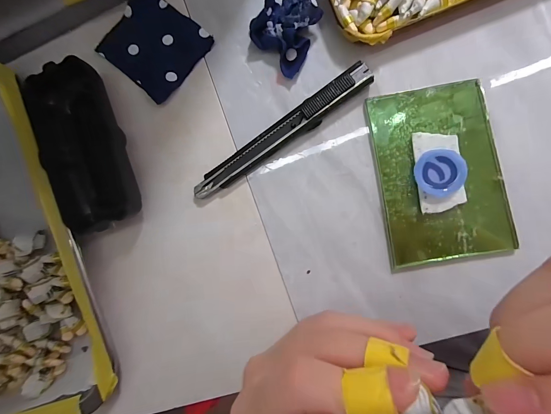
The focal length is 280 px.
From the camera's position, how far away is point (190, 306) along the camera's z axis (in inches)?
8.13

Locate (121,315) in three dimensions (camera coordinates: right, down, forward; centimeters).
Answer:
(-11.3, 7.9, 20.9)

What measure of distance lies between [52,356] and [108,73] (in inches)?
8.41

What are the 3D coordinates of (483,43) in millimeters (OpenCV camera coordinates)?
(123, -96, 163)

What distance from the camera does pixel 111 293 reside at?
206mm

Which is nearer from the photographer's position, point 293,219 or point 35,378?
point 293,219

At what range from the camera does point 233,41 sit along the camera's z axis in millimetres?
188

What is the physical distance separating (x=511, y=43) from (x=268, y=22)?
0.473 feet

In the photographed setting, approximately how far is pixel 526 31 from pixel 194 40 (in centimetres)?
20.3

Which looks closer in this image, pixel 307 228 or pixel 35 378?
pixel 307 228

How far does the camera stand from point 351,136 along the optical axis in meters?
0.180

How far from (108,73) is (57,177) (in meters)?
0.081

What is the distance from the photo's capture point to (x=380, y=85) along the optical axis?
175mm

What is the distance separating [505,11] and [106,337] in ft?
1.093

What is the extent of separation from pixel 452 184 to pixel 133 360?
252 mm

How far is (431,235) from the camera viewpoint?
0.171 metres

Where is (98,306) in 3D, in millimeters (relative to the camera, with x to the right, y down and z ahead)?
(-125, 70, 202)

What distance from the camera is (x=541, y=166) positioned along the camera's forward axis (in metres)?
0.163

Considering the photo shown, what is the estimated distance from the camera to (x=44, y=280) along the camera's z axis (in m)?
0.211

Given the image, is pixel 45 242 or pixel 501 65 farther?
pixel 45 242

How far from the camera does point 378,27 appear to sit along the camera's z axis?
16.3 cm
